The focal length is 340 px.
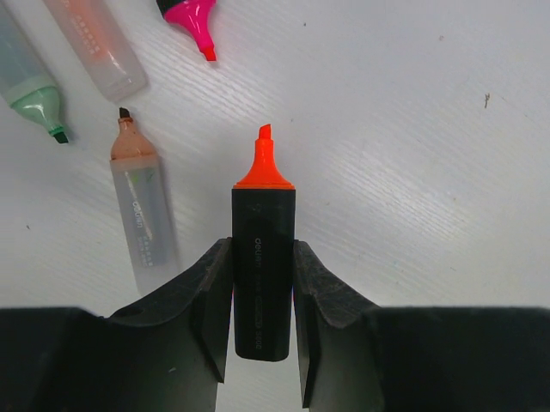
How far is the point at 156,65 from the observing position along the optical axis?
170mm

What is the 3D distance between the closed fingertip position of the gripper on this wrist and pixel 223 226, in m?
0.049

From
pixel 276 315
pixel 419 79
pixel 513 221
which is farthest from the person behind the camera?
pixel 513 221

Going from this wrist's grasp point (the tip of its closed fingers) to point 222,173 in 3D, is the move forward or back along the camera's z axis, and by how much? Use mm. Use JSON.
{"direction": "forward", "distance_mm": 36}

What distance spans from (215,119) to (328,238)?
9.3 centimetres

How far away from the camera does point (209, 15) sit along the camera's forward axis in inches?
6.61

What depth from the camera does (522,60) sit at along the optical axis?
0.190m

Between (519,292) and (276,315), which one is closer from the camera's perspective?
(276,315)

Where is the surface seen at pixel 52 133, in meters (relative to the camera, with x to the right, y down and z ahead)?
(-0.111, -0.038, 0.164)

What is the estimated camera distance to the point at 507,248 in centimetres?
21.4

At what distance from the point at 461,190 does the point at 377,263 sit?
6.7 cm

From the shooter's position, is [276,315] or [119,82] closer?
[276,315]

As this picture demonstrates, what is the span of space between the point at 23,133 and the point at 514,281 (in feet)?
0.993

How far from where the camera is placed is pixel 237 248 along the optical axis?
0.136 meters

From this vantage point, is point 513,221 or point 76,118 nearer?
point 76,118

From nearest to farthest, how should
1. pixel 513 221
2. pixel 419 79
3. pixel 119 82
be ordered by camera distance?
pixel 119 82 < pixel 419 79 < pixel 513 221

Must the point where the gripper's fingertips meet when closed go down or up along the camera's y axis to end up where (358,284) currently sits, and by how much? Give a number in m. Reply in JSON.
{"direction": "down", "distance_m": 0.029}

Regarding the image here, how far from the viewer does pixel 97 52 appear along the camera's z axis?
6.17 inches

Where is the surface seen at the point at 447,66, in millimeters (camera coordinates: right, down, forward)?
(95, -81, 186)

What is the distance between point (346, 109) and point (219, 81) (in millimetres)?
70

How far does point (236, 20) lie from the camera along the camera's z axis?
17.0 cm

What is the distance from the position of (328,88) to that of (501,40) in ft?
0.335

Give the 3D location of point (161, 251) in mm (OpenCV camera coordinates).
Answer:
(-63, 22, 181)

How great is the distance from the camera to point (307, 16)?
0.568ft

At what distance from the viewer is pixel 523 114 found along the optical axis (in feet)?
0.645

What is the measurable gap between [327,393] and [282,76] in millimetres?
157

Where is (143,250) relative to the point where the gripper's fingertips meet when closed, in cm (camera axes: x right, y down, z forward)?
(-6.4, 0.4, 2.6)
